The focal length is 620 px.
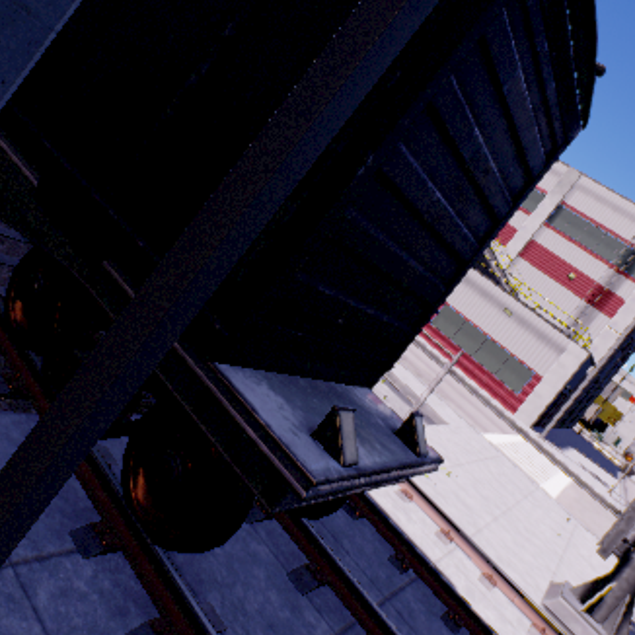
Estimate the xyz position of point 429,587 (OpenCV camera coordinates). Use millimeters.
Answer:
(1233, 2884, 7447)

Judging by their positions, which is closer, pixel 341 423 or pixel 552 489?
pixel 341 423

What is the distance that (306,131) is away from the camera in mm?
2280

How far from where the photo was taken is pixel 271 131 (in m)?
2.34

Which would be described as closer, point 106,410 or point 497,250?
point 106,410

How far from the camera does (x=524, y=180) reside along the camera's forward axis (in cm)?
594

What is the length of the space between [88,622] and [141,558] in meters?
0.59

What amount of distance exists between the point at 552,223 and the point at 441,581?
38.9 metres

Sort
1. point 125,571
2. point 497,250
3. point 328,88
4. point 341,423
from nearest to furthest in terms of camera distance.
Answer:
point 328,88
point 341,423
point 125,571
point 497,250

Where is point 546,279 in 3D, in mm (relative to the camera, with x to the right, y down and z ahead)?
(15225, -2825, 41755)

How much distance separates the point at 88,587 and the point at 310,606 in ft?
7.06

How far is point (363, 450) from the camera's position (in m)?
4.58

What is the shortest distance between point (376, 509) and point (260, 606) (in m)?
3.00

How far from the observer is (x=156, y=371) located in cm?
427

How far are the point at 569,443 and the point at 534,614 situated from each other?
125ft

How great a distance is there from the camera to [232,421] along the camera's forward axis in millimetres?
3983

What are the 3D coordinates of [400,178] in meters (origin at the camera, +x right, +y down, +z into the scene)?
(0.56, -0.96, 4.09)

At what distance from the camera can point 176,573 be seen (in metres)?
4.29

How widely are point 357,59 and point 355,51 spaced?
0.12 feet

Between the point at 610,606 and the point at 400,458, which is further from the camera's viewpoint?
the point at 610,606

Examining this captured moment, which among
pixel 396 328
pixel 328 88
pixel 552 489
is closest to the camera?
pixel 328 88

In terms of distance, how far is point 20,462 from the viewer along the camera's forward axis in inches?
102

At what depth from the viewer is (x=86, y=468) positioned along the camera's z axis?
4.71 meters
